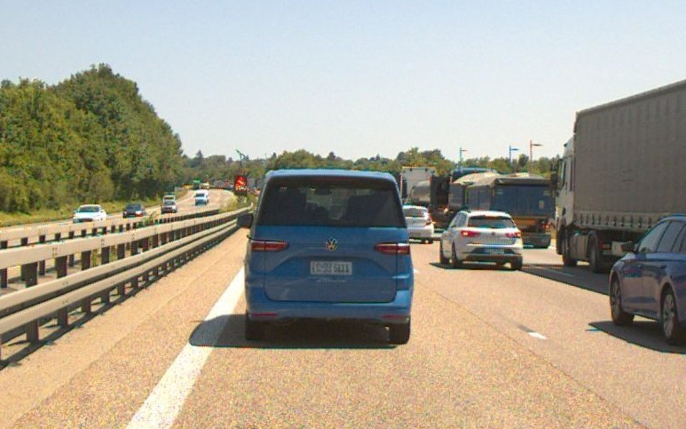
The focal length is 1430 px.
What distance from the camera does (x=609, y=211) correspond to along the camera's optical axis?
34.2 metres

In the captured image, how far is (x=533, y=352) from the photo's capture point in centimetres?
1542

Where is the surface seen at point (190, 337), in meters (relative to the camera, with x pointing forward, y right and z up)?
(16.23, -1.73, -1.33)

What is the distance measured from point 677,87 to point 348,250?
1502cm

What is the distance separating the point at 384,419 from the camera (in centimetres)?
1038

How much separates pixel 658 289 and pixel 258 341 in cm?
500

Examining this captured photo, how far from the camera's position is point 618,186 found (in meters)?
33.2

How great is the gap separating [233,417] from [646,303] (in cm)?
882

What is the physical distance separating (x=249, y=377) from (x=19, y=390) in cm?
211

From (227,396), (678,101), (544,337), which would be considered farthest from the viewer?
(678,101)

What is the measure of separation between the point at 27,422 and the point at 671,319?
362 inches

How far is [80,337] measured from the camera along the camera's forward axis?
1614 centimetres

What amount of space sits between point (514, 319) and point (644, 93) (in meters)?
12.7

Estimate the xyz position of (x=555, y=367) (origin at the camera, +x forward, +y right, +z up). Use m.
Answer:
(13.95, 2.07, -1.41)

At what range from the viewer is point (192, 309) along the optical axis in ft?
67.1

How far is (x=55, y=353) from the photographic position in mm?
14547

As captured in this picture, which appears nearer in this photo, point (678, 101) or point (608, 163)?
point (678, 101)

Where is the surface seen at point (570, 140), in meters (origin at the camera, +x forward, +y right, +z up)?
(39.66, 6.29, 1.95)

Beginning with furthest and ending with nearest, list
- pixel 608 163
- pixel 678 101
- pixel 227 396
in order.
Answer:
pixel 608 163 → pixel 678 101 → pixel 227 396

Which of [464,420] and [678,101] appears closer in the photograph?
[464,420]

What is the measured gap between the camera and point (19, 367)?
13.1 metres

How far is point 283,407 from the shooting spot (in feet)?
35.8

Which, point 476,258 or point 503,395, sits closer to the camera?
point 503,395
